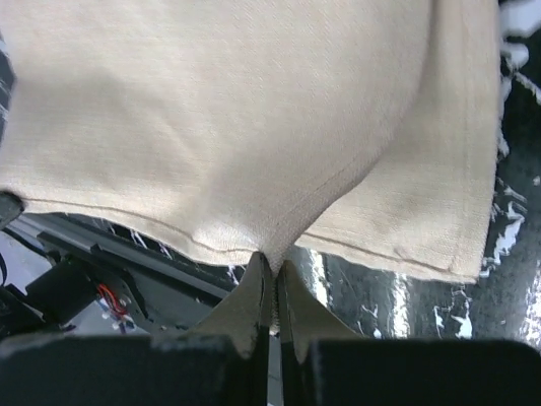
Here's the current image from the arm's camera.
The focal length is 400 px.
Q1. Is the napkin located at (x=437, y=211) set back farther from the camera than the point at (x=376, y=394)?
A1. yes

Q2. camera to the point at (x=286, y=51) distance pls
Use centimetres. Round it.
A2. 16

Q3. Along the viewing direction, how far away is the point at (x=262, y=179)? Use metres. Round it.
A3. 0.21

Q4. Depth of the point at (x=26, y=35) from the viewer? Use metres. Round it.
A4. 0.26

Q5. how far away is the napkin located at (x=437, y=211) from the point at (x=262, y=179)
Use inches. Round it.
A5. 4

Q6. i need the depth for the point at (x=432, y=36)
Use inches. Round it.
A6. 5

